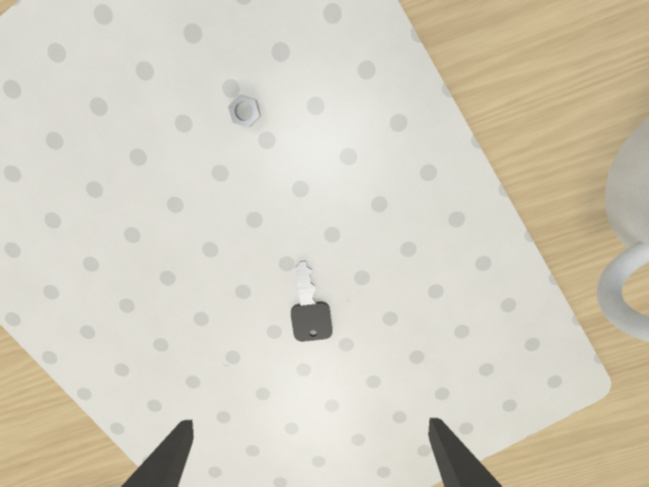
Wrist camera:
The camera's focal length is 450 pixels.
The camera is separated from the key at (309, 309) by 240 mm.
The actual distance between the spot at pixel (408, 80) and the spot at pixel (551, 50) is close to 66 mm.
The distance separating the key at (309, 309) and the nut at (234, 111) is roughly 106 mm.
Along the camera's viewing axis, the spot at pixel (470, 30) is 206 mm out.
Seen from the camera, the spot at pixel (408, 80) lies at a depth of 210 mm.
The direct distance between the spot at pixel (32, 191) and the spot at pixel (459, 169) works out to 211 mm.
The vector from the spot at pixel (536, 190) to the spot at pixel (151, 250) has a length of 197 mm.
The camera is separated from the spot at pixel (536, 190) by 227 mm.
